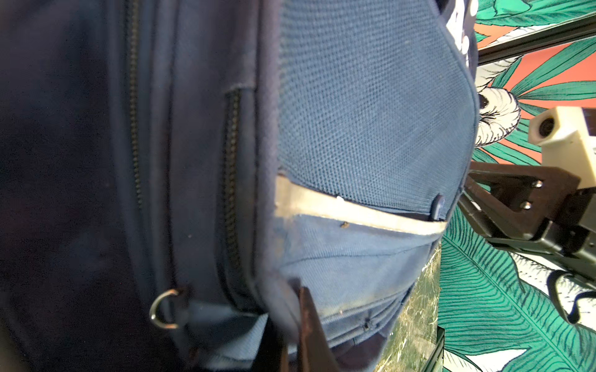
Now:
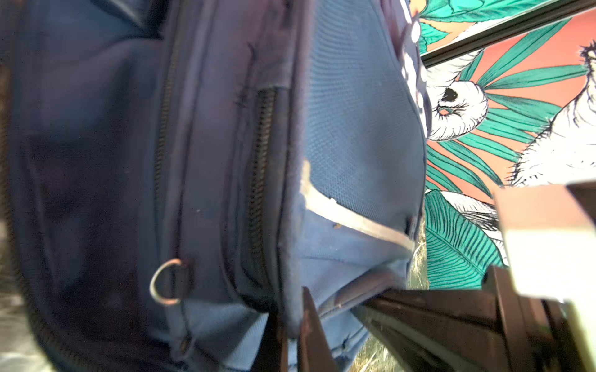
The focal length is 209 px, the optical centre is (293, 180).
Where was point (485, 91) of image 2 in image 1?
[519, 101]
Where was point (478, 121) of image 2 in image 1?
[507, 131]
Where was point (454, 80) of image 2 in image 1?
[486, 86]
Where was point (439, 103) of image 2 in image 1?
hidden
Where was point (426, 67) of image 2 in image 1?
hidden
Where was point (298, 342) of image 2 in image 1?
on the gripper
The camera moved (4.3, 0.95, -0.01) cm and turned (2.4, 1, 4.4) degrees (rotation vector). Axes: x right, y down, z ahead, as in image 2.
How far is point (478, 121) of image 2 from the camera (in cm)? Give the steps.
In image 1: (507, 131)
Lens distortion: small
Corrected for the turn = (507, 131) rotated by (-2.4, -1, -4.4) degrees = (494, 125)
Shift in x = 494 - 478 = 16 px
Pixels from centre = 494 - 293 = 201 px
Depth = (focal length · move right - pixels from centre · move ahead) / shift = (209 · 4.3 - 201 · (-0.01)) / 16 = (898.7 - (-2.01)) / 16 = 900.71 / 16 = 56.3 cm
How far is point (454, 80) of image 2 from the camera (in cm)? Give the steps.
In image 1: (486, 86)
Lens distortion: small
Corrected for the turn = (486, 86) rotated by (-2.4, -1, -4.4) degrees = (469, 84)
Shift in x = 469 - 454 = 15 px
Pixels from centre = 469 - 293 = 176 px
Depth = (focal length · move right - pixels from centre · move ahead) / shift = (209 · 4.3 - 176 · (-0.01)) / 15 = (898.7 - (-1.76)) / 15 = 900.46 / 15 = 60.0 cm
